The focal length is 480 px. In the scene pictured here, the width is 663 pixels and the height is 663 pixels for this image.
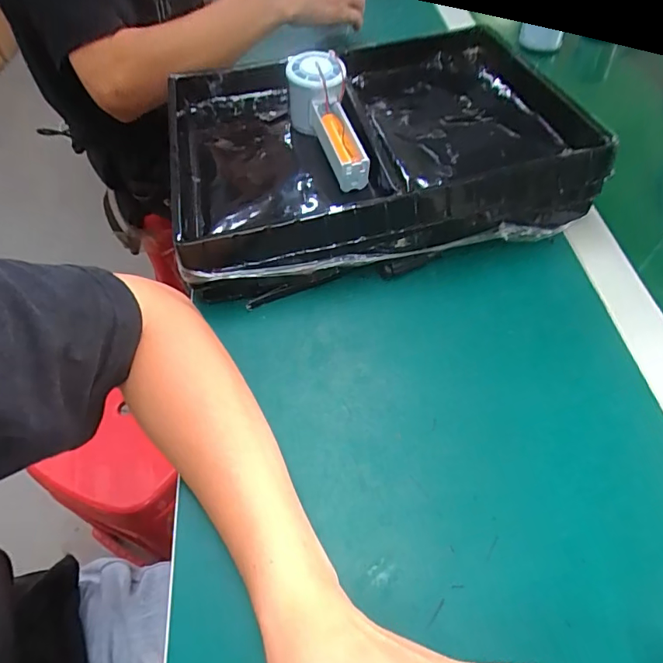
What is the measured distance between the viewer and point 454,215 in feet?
1.319

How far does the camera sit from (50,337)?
0.262m

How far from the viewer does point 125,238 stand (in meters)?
0.986

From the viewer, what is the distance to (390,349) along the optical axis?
386mm

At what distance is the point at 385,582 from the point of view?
29.4 centimetres

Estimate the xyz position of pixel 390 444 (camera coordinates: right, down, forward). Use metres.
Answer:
(0.042, 0.081, 0.343)

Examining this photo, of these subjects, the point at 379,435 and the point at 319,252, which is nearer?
the point at 379,435

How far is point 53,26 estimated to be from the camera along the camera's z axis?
1.765 feet

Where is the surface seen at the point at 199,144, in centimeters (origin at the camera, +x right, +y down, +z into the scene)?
(-14.2, -20.1, 51.7)

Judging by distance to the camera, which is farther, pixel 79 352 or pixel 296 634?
pixel 79 352

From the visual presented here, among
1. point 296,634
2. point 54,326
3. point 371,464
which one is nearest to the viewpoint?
point 296,634

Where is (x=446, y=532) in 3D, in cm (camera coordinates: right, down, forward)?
(7.4, 12.9, 30.9)

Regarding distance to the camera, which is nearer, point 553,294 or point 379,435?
point 379,435

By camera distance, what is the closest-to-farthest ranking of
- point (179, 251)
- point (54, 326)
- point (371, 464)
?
point (54, 326) < point (371, 464) < point (179, 251)

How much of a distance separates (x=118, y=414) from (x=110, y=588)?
29.3 centimetres

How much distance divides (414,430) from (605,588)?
14.4 cm

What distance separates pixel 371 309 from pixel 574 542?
0.220 meters

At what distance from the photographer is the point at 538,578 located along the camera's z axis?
290 millimetres

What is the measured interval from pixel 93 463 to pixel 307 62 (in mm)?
601

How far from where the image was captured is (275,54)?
581 mm

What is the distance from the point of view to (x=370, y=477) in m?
0.329

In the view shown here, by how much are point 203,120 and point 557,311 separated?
1.430 feet

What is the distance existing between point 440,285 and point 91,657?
17.47 inches
